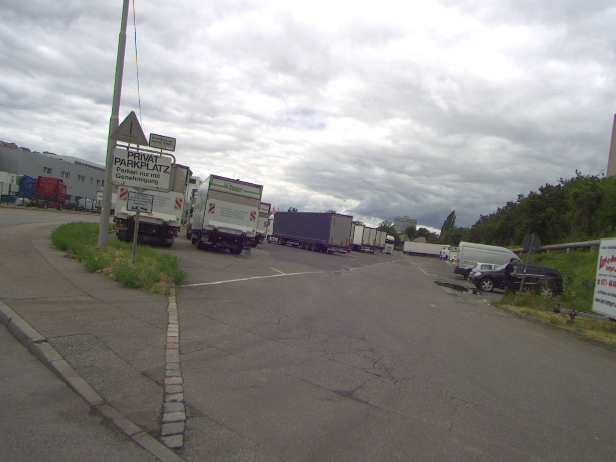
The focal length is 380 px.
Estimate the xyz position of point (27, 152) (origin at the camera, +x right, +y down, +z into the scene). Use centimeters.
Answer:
(-5400, -1446, 7574)

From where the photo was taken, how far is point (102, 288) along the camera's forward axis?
706cm

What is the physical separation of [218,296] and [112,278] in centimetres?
232

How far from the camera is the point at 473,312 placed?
35.4ft

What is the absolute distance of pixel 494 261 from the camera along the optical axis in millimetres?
26777

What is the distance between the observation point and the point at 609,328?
32.3 feet

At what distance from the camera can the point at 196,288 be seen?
809 cm

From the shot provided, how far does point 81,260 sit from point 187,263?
3.04m

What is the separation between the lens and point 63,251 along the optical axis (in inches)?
454

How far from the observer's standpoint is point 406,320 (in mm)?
7811

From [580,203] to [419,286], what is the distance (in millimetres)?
33685

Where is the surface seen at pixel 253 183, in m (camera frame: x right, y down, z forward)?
(-2.67, -2.24, 18.96)

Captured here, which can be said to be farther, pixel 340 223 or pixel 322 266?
pixel 340 223

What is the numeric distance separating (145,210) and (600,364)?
9783 millimetres

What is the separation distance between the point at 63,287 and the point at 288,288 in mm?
4910

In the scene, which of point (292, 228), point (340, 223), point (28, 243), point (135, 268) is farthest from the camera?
point (292, 228)

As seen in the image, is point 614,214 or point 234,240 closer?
point 234,240

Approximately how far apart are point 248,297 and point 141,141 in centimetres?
452

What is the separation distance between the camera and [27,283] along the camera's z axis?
22.4ft

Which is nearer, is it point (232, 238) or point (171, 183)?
point (171, 183)

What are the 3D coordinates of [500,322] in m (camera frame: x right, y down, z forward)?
(4.91, 2.24, 9.45)

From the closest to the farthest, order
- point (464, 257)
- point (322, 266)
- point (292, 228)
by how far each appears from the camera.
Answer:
point (322, 266) → point (464, 257) → point (292, 228)

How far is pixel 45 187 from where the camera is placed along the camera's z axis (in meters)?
49.2
